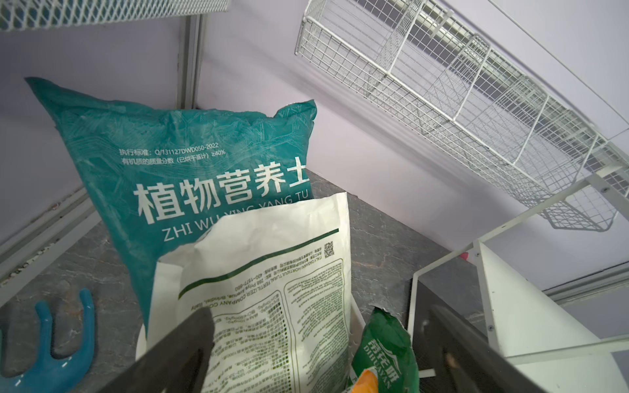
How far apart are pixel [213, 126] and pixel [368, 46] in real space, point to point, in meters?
About 0.352 meters, straight-line.
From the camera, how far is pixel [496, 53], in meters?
The depth is 0.352 meters.
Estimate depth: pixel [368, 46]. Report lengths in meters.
I'd say 0.418 meters.
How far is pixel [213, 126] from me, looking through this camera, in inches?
About 8.1 inches.
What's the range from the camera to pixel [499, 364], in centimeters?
6.2 centimeters or so.
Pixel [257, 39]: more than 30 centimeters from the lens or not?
yes
